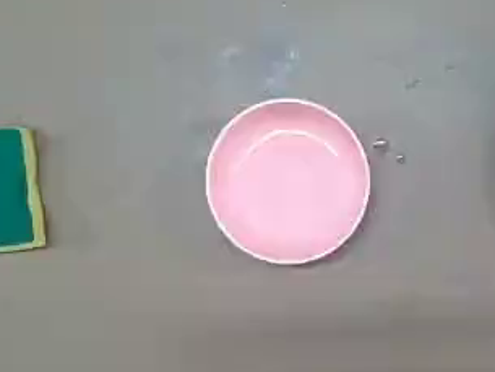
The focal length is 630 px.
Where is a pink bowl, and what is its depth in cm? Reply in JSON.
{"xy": [289, 169], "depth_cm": 55.2}
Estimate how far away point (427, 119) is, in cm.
56.3
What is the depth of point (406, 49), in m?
0.56
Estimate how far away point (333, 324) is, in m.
0.59
